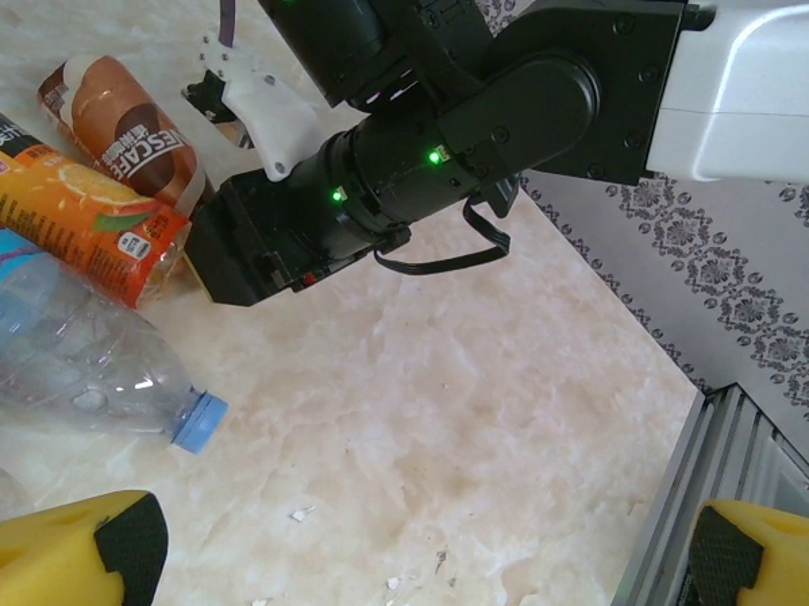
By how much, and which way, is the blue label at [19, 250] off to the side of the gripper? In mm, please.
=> Left by 190 mm
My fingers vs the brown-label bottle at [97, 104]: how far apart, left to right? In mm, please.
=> Left by 198 mm
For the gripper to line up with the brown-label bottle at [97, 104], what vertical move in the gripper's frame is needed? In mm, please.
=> Up by 54 mm
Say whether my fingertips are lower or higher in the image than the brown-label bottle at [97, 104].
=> Lower
